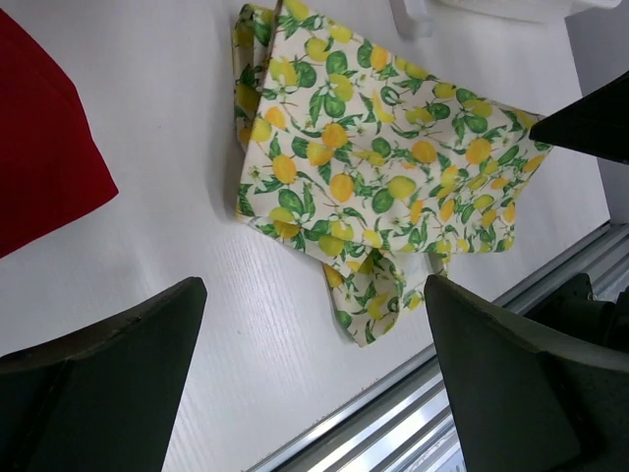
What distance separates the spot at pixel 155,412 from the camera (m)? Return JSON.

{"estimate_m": 0.106}

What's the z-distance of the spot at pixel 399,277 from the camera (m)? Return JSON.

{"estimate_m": 0.345}

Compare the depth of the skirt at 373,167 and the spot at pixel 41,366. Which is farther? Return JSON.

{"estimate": "skirt at 373,167"}

